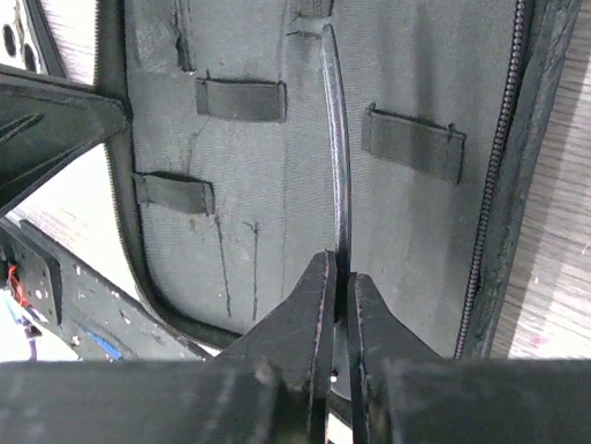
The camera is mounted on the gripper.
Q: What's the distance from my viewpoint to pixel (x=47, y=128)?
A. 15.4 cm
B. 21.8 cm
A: B
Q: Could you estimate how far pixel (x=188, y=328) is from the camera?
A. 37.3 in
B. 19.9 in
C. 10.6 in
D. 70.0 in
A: C
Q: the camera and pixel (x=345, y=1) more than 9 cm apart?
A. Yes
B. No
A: A
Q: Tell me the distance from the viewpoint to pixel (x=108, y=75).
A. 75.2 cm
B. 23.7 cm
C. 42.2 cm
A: B
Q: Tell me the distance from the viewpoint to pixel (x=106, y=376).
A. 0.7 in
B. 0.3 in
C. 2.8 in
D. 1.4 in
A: D
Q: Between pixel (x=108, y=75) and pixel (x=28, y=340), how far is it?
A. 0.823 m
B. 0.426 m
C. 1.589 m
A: B
